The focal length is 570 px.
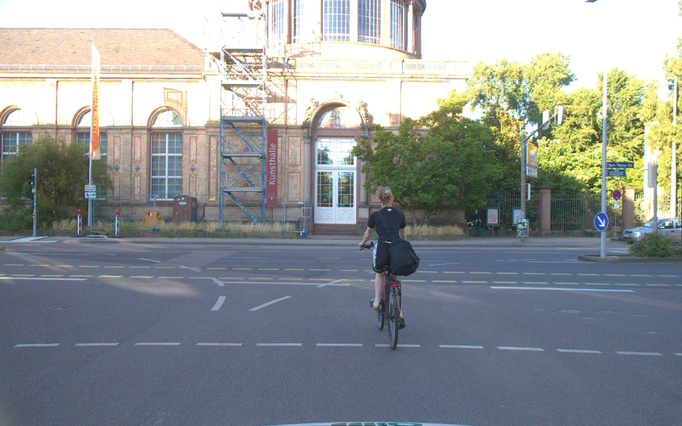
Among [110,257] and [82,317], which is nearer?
[82,317]

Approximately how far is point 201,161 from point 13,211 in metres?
10.9

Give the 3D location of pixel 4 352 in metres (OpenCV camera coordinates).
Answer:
(-3.82, 1.52, 6.40)

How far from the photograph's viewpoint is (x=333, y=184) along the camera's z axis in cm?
3643

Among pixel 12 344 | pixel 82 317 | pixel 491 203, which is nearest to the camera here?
pixel 12 344

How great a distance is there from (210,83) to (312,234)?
436 inches

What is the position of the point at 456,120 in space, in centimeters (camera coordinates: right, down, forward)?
(695, -536, 3625)

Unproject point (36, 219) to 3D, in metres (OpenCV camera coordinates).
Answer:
(-16.72, 0.53, 30.95)

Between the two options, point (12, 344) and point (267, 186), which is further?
point (267, 186)

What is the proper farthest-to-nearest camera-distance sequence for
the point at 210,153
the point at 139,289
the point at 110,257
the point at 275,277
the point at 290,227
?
the point at 210,153 → the point at 290,227 → the point at 110,257 → the point at 275,277 → the point at 139,289

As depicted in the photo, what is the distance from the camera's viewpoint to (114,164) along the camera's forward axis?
121 feet

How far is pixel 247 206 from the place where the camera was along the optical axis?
3594cm

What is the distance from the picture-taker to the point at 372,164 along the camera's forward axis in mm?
33126

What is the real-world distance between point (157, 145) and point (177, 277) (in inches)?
1235

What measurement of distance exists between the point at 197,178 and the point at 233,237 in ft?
23.3

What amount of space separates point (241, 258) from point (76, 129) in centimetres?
2431

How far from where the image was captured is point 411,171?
3119cm

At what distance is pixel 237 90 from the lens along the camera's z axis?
36103 millimetres

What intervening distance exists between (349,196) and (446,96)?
8.63 m

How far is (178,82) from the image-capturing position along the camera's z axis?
36885 millimetres

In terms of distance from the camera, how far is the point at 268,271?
1486cm

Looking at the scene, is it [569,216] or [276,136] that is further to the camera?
[569,216]

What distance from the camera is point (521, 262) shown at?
59.3ft
